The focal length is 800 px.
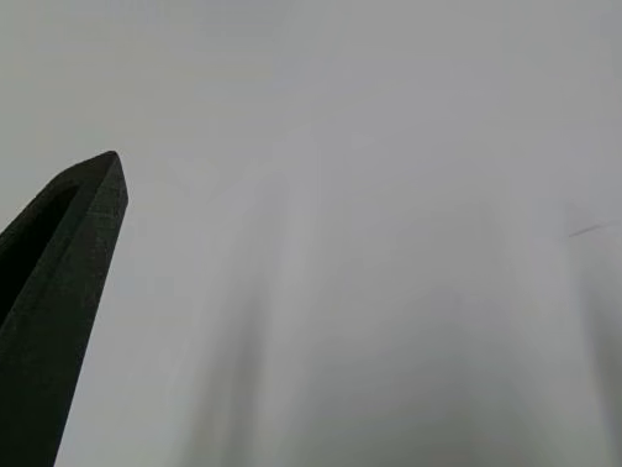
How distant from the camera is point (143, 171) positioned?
1.005 ft

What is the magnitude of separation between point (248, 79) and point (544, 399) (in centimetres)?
19.4

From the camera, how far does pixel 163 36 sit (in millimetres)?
382

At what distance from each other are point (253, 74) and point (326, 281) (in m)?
0.129

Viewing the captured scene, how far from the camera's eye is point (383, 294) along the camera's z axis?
0.257m

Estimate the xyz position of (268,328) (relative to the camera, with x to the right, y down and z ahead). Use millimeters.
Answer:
(-13, 29, 249)

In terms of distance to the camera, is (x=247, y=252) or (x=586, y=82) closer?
(x=247, y=252)

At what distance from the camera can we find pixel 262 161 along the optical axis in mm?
309

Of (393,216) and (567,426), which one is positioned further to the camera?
(393,216)

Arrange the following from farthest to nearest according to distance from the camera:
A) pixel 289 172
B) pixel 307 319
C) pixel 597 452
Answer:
pixel 289 172, pixel 307 319, pixel 597 452

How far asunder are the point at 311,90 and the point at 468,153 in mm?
76

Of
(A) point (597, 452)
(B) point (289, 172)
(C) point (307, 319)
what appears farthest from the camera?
(B) point (289, 172)

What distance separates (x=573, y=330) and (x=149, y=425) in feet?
0.422

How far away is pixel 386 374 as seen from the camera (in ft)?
0.770

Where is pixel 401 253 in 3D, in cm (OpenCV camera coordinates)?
(3.1, 0.7, 26.9)

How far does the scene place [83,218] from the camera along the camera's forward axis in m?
0.116

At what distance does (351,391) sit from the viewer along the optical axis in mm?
232

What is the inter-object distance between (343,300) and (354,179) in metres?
0.060

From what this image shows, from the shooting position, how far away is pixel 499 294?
10.02 inches

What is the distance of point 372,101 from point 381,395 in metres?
0.146

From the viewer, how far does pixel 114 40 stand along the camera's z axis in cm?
38.0

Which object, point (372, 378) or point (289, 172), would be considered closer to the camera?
point (372, 378)

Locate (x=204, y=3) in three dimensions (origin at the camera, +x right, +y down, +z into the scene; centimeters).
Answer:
(-5.3, -11.7, 40.3)
